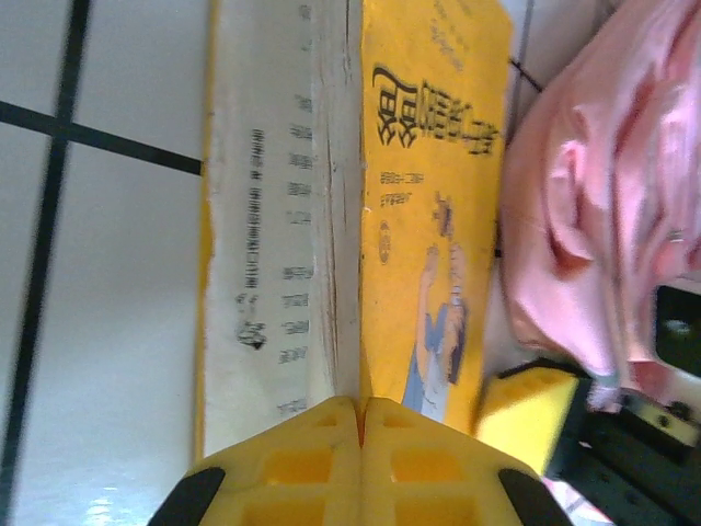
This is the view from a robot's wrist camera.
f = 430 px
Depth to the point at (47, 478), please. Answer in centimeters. 9.7 cm, roughly.
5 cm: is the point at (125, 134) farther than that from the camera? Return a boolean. true
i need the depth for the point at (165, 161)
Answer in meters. About 0.108 m.
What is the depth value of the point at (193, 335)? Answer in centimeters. About 11.8 cm from the camera.
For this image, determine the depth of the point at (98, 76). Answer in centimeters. It's 9.6 cm away.
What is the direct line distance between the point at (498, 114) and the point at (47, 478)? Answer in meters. I get 0.197 m.
